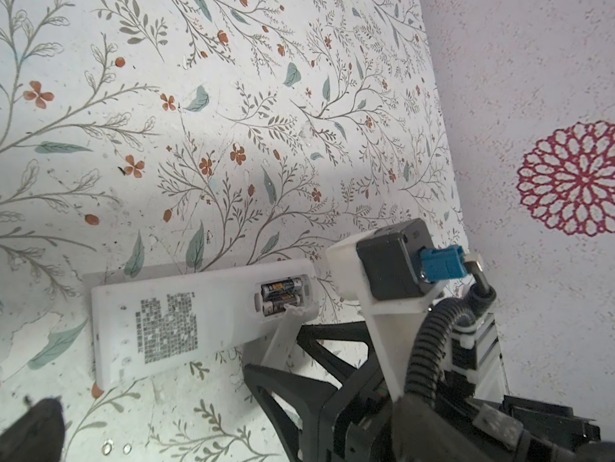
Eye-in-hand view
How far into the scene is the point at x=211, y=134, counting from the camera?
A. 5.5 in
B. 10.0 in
B.

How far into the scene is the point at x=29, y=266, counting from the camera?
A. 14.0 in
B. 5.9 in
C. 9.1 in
B.

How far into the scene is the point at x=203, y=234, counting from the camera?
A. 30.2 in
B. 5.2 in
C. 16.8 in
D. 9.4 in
D.

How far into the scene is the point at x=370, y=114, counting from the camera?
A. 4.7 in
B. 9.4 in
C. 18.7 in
C.

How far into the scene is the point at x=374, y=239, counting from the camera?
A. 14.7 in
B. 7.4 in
B.

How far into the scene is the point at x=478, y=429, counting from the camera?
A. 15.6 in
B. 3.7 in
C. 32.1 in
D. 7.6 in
D.

